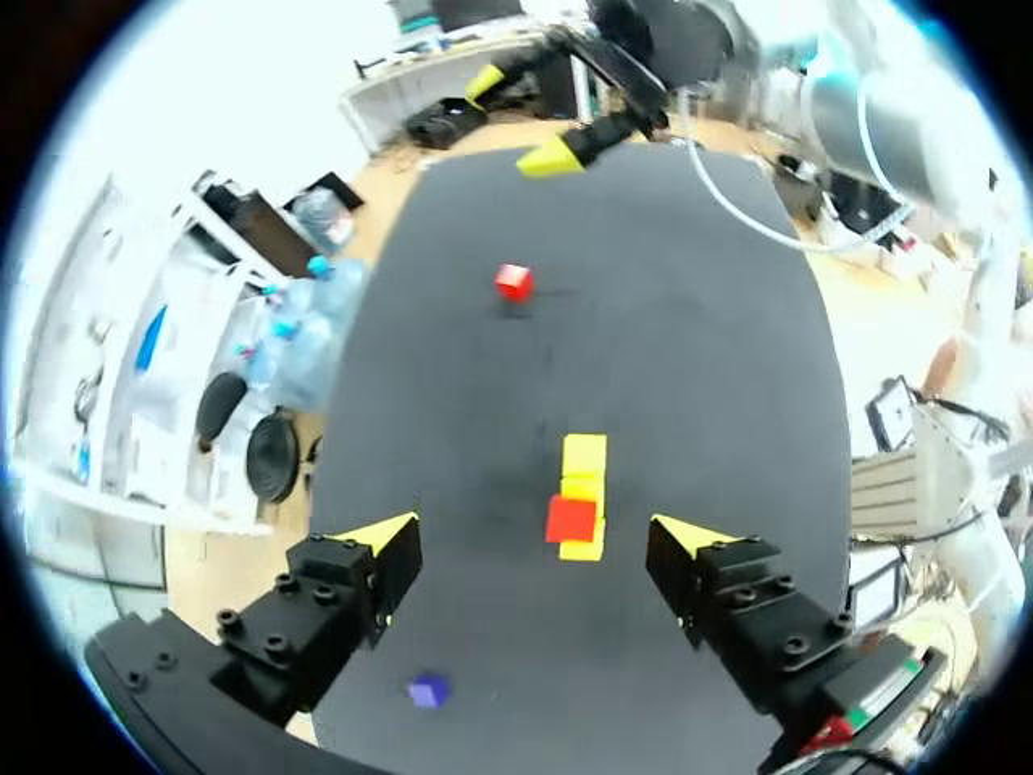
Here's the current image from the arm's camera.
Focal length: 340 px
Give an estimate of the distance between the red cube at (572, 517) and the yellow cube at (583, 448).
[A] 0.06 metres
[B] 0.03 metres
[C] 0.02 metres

A

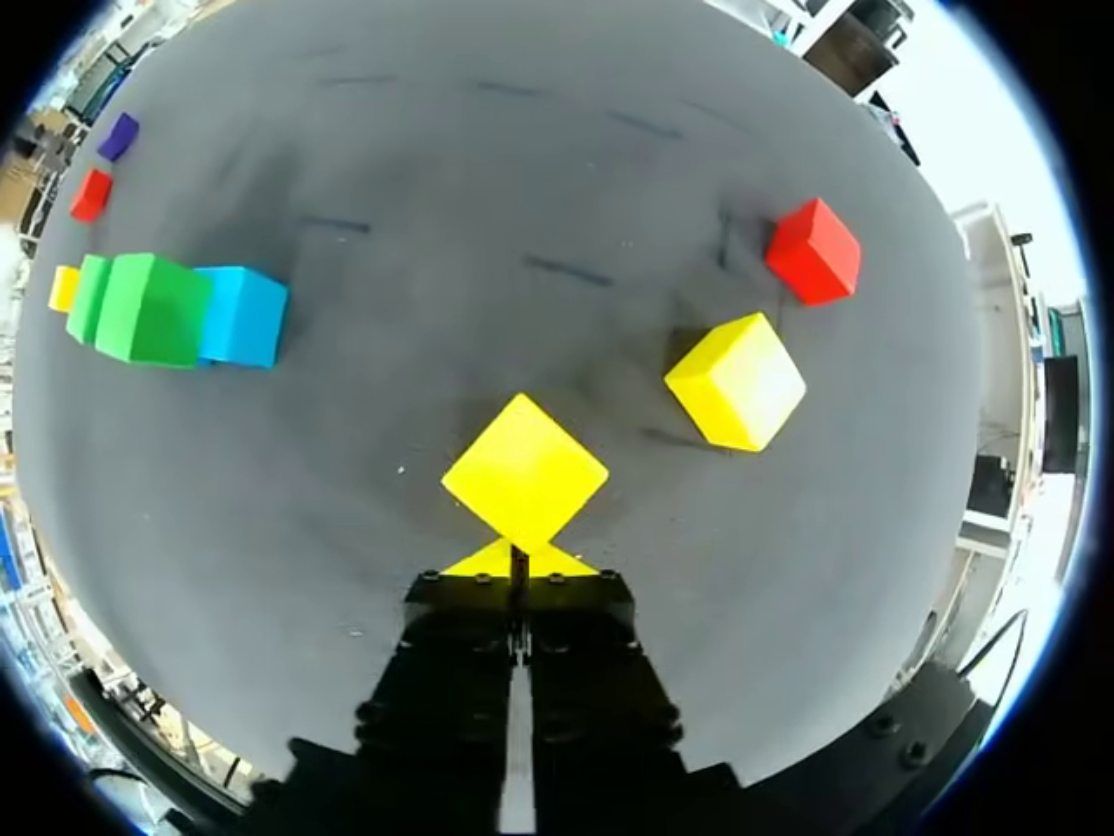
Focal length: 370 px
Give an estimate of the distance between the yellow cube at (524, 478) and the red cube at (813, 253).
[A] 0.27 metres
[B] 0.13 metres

B

